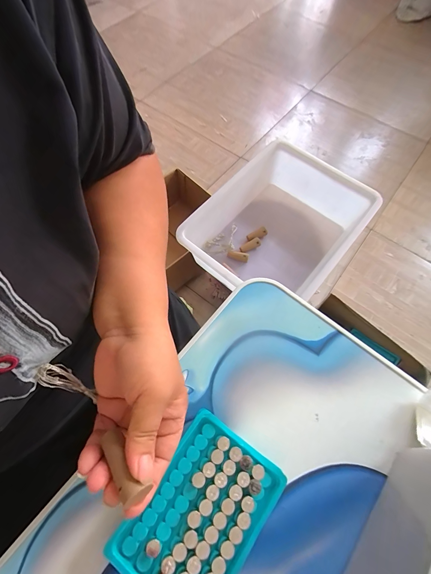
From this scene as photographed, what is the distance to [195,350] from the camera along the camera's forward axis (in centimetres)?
29.4

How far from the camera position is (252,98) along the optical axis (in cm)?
126.1

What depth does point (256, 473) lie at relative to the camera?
23.3cm

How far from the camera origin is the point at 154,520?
22.4cm

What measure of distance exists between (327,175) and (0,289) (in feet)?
2.136

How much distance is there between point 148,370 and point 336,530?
22.5cm

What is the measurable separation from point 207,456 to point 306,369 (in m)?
0.133

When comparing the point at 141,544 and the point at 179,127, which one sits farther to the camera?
the point at 179,127

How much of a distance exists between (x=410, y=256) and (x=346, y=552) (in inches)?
40.93

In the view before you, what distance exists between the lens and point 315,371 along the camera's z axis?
28.7cm

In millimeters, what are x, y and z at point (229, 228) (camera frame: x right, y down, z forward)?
(35, -146, 659)

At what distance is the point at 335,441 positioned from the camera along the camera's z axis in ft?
0.867

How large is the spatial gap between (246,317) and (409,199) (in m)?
1.178

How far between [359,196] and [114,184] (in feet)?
1.842

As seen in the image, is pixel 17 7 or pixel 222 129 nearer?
pixel 17 7

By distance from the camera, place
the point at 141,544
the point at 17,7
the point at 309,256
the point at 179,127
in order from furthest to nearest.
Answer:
1. the point at 179,127
2. the point at 309,256
3. the point at 141,544
4. the point at 17,7

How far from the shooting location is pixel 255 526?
0.222m

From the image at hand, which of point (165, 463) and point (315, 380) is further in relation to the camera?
point (315, 380)

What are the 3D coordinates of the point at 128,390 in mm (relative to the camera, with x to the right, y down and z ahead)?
(-64, 76, 195)

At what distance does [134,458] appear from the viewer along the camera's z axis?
181mm

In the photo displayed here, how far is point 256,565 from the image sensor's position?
8.88 inches

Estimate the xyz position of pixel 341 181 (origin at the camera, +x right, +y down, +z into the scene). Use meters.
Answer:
(0.287, -0.240, 0.606)

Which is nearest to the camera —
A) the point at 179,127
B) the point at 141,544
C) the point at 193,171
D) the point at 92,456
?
the point at 92,456
